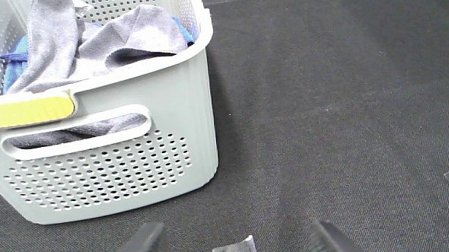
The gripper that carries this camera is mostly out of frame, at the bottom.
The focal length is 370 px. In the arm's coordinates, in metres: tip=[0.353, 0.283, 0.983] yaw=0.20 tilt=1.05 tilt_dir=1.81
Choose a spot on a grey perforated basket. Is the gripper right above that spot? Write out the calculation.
Grey perforated basket: at (115, 162)
Going straight down, the gripper lands: below the image
Offset right in the image ~ -0.120 m
Offset up in the image ~ 0.164 m
Image right, in the arm's axes = (cos(yaw), sin(yaw)) = (cos(0.20), sin(0.20)) = (0.980, 0.199)
Image up, in the arm's axes = (-sin(yaw), cos(yaw)) = (-0.199, 0.980)
Move = offset right * image right + offset up * image up = -0.120 * (0.980, 0.199) + 0.164 * (-0.199, 0.980) = (-0.150, 0.137) m
New position = tip + move = (0.353, 0.283) + (-0.150, 0.137) = (0.203, 0.420) m
Length of the move = sqrt((-0.150)**2 + 0.137**2) = 0.203 m
Lined up (within 0.02 m)? 0.203 >= 0.02, so no
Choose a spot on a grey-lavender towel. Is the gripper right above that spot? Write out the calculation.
Grey-lavender towel: at (107, 41)
Going straight down, the gripper lands: below the image
Offset right in the image ~ -0.172 m
Offset up in the image ~ 0.370 m
Image right, in the arm's axes = (cos(yaw), sin(yaw)) = (cos(0.20), sin(0.20)) = (0.980, 0.199)
Image up, in the arm's axes = (-sin(yaw), cos(yaw)) = (-0.199, 0.980)
Move = offset right * image right + offset up * image up = -0.172 * (0.980, 0.199) + 0.370 * (-0.199, 0.980) = (-0.242, 0.328) m
New position = tip + move = (0.353, 0.283) + (-0.242, 0.328) = (0.111, 0.611) m
Length of the move = sqrt((-0.242)**2 + 0.328**2) = 0.408 m
Lined up (within 0.02 m)? 0.408 >= 0.02, so no
